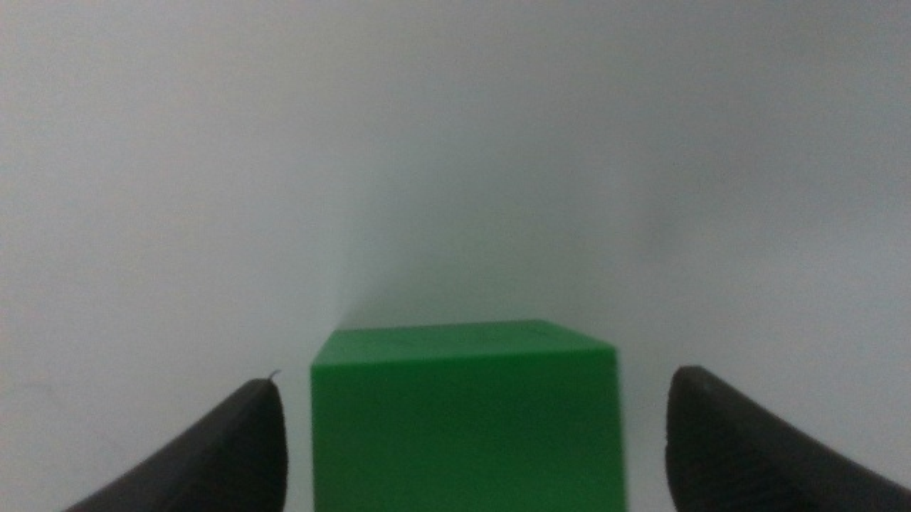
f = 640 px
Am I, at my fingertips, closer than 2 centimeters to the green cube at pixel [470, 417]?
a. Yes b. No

a. Yes

